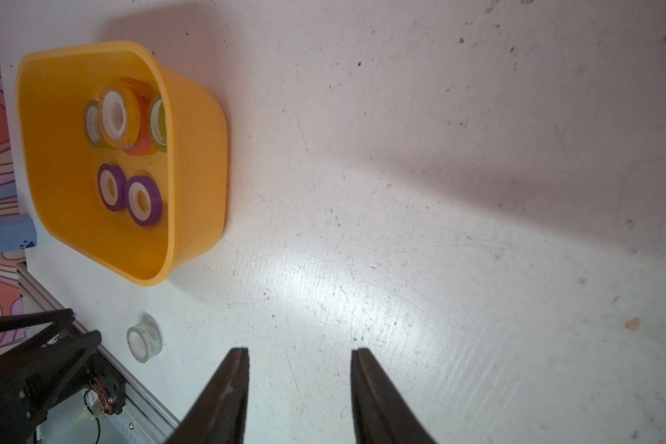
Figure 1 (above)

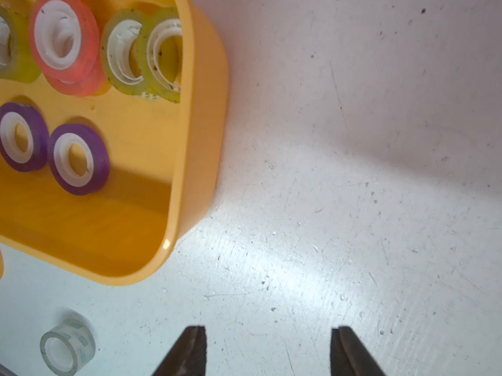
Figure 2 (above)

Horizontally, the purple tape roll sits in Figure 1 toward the left.
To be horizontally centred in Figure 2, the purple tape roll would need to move right.
